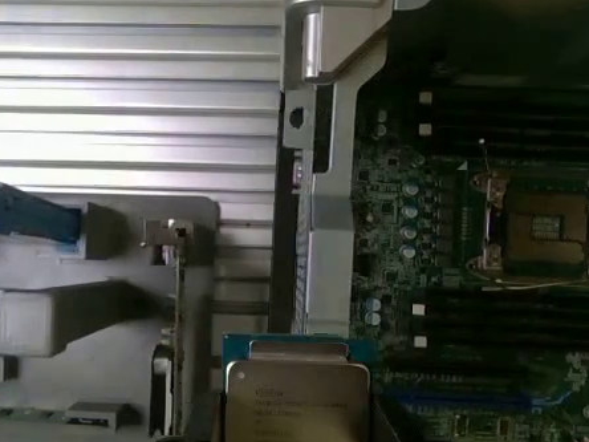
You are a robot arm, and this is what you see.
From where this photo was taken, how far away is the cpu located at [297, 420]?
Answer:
About 134 mm from the camera.
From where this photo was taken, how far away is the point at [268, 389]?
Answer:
About 135 mm from the camera.
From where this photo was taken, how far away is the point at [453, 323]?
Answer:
About 352 mm from the camera.
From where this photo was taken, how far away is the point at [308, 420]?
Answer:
About 134 mm from the camera.
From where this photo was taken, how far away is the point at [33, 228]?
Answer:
About 268 mm from the camera.
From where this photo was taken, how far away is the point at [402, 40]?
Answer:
About 298 mm from the camera.
